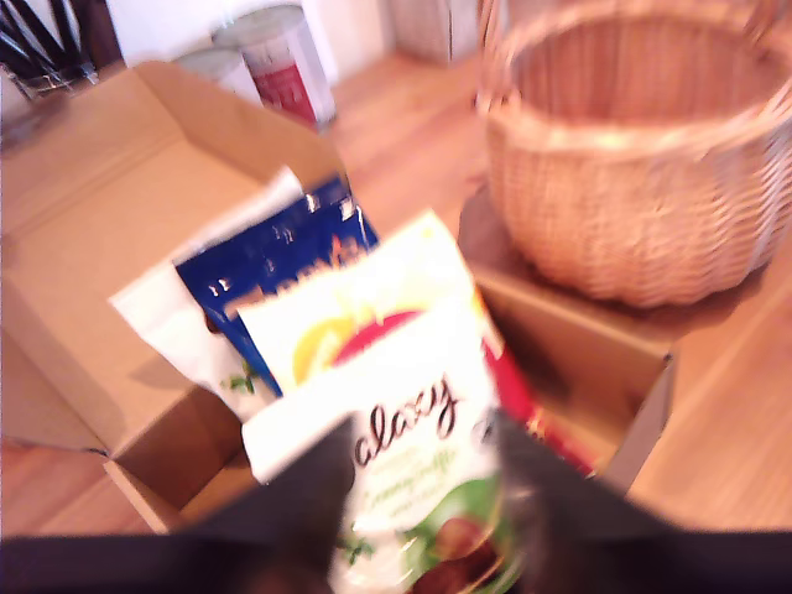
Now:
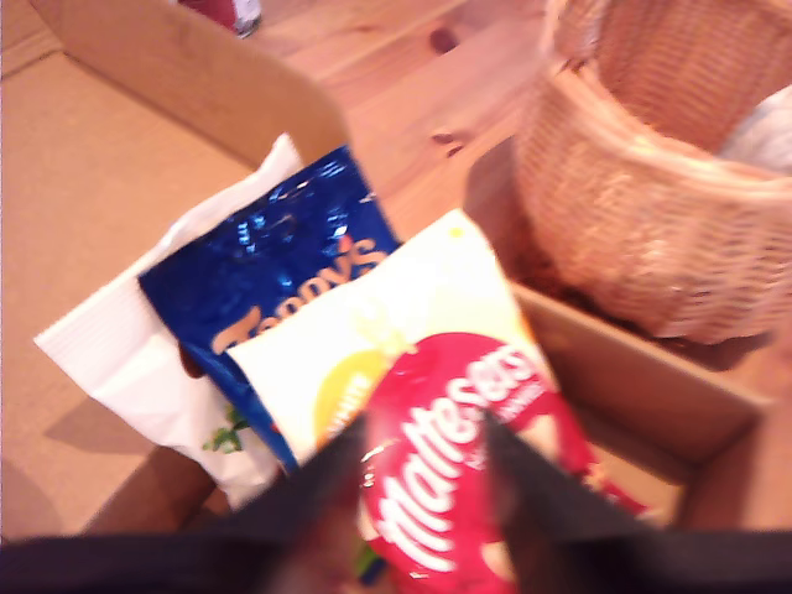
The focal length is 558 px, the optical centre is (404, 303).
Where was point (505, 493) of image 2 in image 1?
on the gripper
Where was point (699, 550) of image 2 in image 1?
on the gripper
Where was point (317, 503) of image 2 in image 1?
on the gripper
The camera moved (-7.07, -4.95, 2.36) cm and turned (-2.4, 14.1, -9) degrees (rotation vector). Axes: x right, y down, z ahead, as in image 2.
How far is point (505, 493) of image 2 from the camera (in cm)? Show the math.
In image 1: it moves with the camera, so can't triangulate
Depth ≈ 10.2 cm
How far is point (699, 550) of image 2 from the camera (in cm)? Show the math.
In image 1: it moves with the camera, so can't triangulate
Depth ≈ 5.5 cm
